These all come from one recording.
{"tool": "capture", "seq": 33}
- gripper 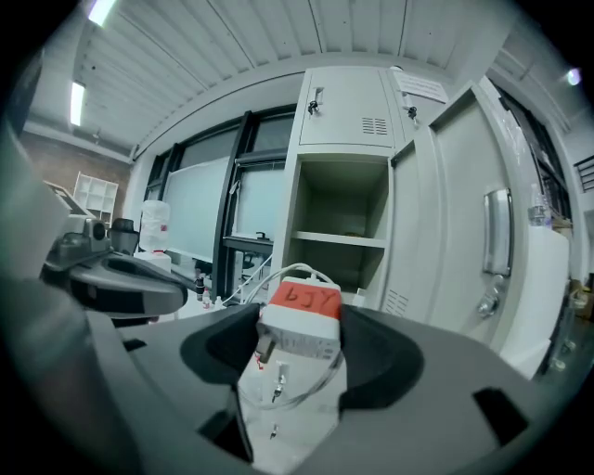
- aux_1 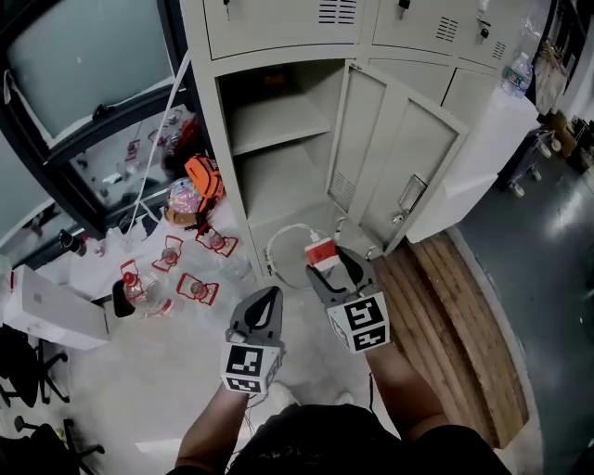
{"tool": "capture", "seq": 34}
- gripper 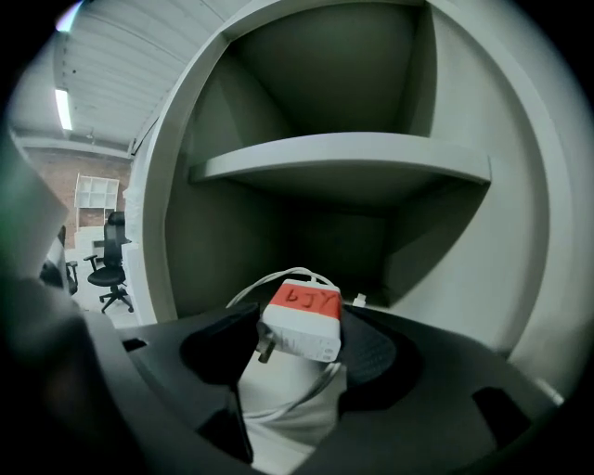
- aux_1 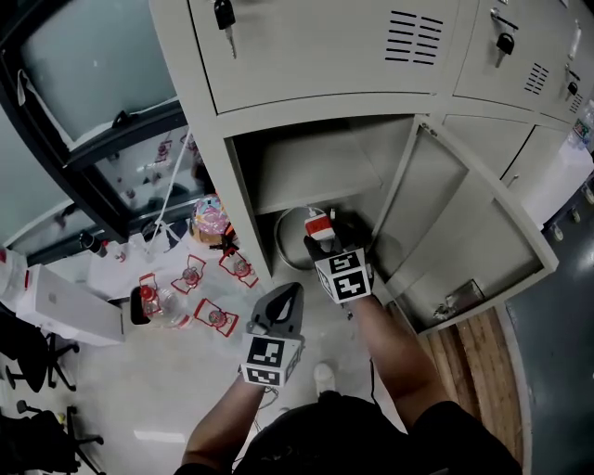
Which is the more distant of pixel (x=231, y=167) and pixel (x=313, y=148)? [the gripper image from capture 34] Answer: pixel (x=231, y=167)
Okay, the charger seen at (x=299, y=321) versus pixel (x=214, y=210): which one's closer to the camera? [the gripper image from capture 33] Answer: the charger seen at (x=299, y=321)
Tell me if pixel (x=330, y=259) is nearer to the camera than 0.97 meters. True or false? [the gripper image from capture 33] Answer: true
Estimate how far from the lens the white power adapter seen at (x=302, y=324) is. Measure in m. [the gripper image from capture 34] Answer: 0.078 meters
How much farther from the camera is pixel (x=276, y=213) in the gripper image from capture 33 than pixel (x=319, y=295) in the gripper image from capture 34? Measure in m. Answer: 1.112 meters
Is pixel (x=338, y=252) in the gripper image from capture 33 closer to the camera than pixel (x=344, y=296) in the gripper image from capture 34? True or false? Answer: false
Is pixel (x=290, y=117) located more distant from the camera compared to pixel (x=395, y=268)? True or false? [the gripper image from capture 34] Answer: true
